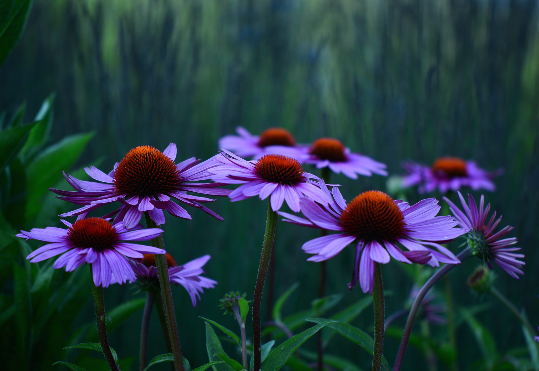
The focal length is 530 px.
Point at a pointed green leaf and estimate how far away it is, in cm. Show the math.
Position in the image: (282, 301)
Endpoints: (273, 319), (296, 282)
Size in the image = sqrt((296 - 273)^2 + (319 - 282)^2) = 44 px
True size: about 3.3 cm
Distance from the camera = focal length * true size / size in the image = 530 * 3.3 / 44 = 39.8 cm
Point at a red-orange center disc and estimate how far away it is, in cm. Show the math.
Position in the image: (145, 173)
Endpoints: (114, 175), (178, 171)
Size in the image = sqrt((178 - 114)^2 + (175 - 171)^2) = 64 px
True size: about 3.2 cm
Distance from the camera = focal length * true size / size in the image = 530 * 3.2 / 64 = 26.5 cm
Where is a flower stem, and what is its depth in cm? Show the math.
Position in the image: (512, 309)
Endpoints: (491, 287), (535, 334)
Size in the image = sqrt((535 - 491)^2 + (334 - 287)^2) = 64 px
True size: about 4.4 cm
Distance from the camera = focal length * true size / size in the image = 530 * 4.4 / 64 = 36.4 cm
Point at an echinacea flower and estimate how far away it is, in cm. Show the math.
Position in the image: (377, 231)
Endpoints: (283, 220), (466, 231)
Size in the image = sqrt((466 - 283)^2 + (231 - 220)^2) = 183 px
True size: about 8.8 cm
Distance from the camera = focal length * true size / size in the image = 530 * 8.8 / 183 = 25.5 cm
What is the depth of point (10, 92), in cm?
56.9
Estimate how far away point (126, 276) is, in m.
0.23
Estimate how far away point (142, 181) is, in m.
0.27
